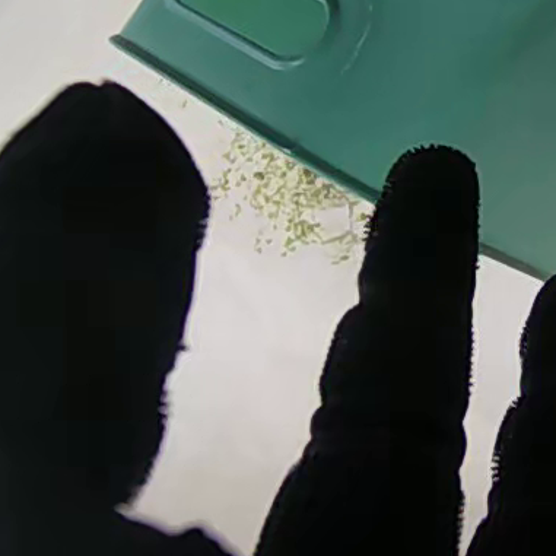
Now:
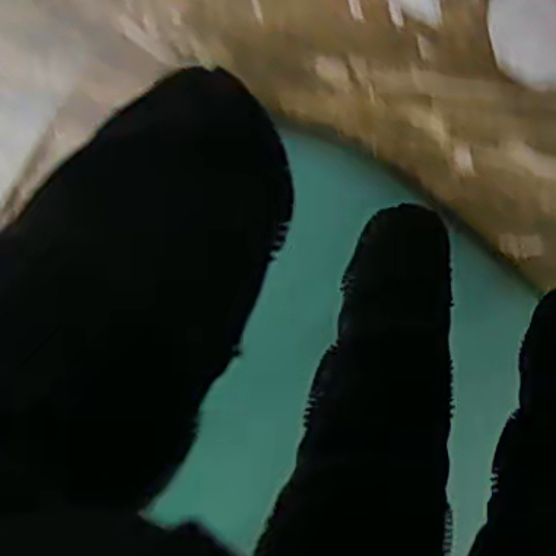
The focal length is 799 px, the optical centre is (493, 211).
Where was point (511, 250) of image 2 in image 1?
out of view
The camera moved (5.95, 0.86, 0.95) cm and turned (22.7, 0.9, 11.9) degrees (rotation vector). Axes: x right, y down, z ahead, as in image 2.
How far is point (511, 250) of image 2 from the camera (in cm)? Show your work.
Match in image 1: out of view, so can't triangulate
Estimated depth ~ 36.0 cm
